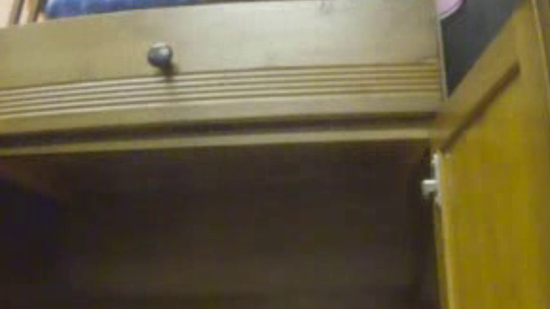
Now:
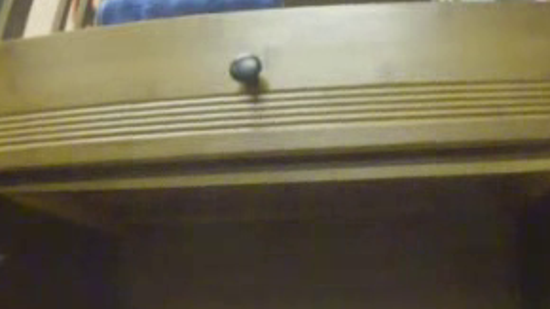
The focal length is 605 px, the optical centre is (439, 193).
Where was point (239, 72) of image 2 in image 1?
[155, 59]
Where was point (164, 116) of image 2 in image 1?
[94, 94]
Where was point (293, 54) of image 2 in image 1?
[200, 42]
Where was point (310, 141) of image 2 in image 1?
[210, 113]
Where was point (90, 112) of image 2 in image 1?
[38, 91]
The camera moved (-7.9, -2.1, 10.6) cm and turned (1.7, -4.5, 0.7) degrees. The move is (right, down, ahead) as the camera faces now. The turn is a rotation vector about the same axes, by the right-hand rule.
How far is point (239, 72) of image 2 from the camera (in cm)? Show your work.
Match in image 1: (155, 59)
Lens distortion: too large to triangulate
Depth by eye ≈ 44.6 cm
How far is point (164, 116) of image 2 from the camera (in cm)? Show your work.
Match in image 1: (94, 94)
Lens distortion: too large to triangulate
Depth by eye ≈ 44.9 cm
